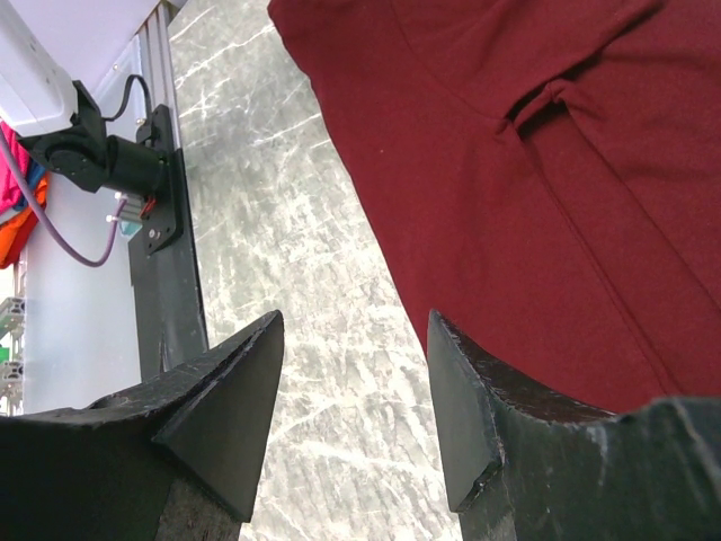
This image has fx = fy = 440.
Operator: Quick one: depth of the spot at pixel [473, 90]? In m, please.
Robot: 0.297 m
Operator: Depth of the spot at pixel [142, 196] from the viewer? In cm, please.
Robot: 53.8 cm
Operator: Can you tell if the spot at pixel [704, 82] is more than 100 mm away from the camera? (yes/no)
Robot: yes
